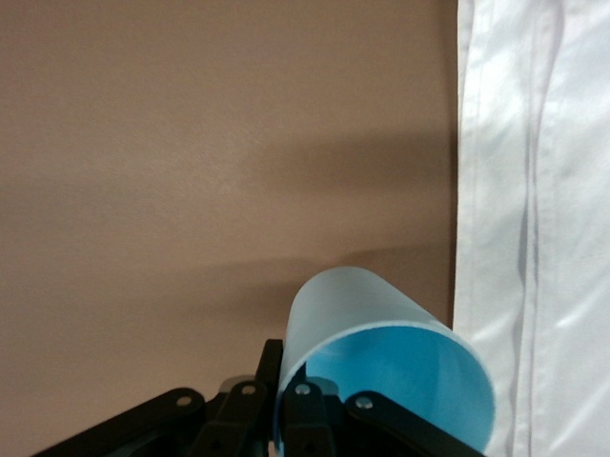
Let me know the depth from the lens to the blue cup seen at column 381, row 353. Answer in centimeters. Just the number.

20.1

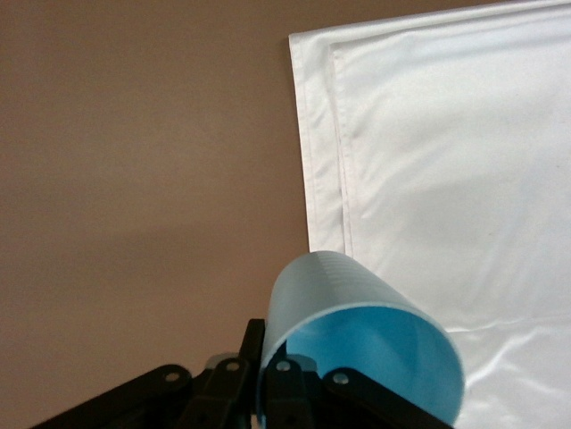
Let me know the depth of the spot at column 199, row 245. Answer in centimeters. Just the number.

41.6

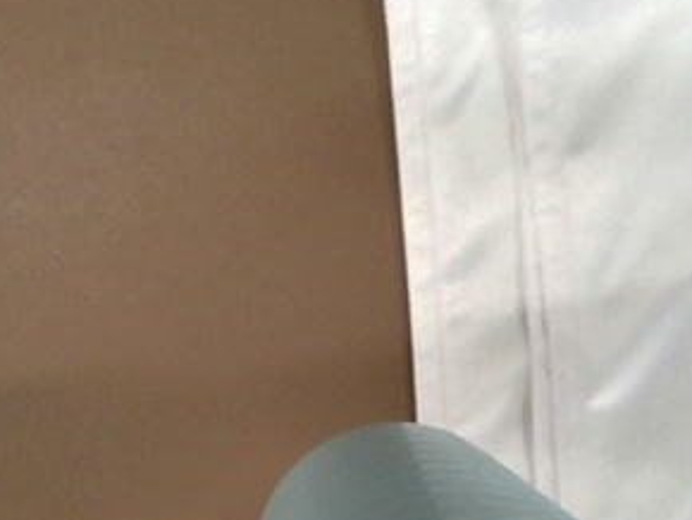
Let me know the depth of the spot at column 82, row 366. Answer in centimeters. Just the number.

33.5

